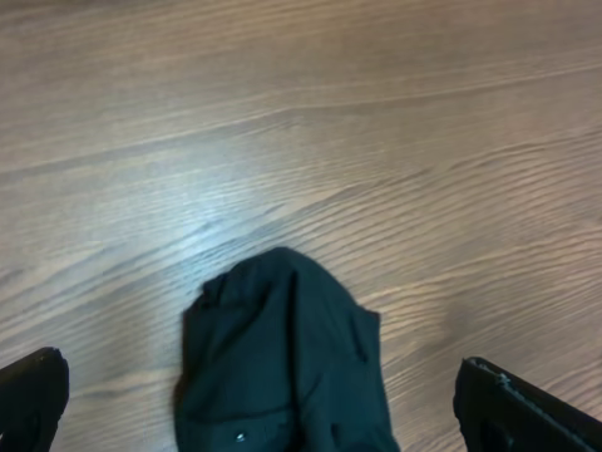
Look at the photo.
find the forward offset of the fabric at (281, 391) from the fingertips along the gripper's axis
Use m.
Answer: About 0.168 metres.
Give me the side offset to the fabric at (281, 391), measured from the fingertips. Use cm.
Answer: 1.4 centimetres to the right.
